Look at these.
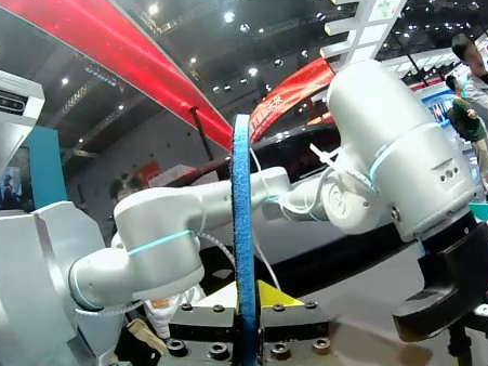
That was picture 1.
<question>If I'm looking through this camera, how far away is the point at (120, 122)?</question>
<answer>Its depth is about 20.4 feet.</answer>
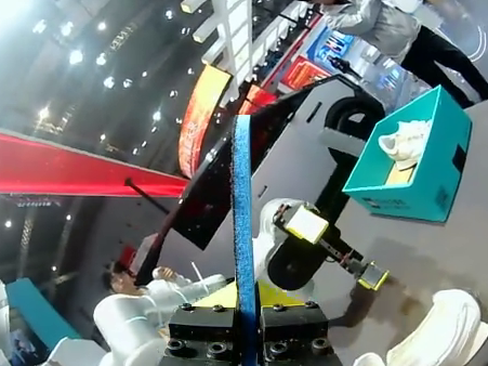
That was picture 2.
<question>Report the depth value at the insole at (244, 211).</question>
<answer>0.3 feet, roughly.</answer>
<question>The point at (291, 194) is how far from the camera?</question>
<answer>It's about 8.8 feet away.</answer>
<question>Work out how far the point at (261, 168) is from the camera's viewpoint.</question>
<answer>Depth: 8.8 feet.</answer>
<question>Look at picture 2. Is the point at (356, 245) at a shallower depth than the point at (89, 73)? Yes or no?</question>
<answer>Yes</answer>
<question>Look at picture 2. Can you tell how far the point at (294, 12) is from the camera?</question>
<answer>Depth: 21.0 feet.</answer>
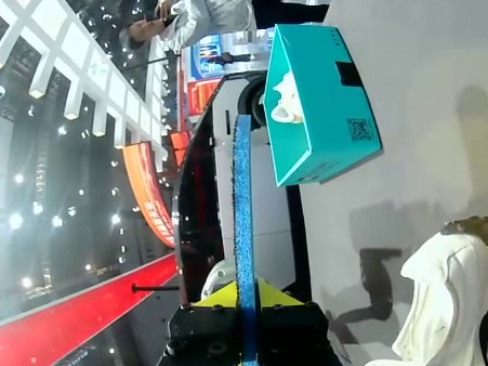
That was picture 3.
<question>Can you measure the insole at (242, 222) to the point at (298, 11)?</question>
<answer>Somewhere around 5.2 feet.</answer>
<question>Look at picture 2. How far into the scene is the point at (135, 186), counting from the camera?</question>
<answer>I'd say 20.1 feet.</answer>
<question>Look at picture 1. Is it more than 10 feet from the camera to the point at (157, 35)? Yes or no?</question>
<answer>Yes</answer>
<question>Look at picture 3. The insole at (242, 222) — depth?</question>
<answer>The camera is 0.3 feet from the insole at (242, 222).</answer>
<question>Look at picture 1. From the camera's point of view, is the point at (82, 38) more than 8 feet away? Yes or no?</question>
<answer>Yes</answer>
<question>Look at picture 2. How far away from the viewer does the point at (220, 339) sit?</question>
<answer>It's 0.2 feet away.</answer>
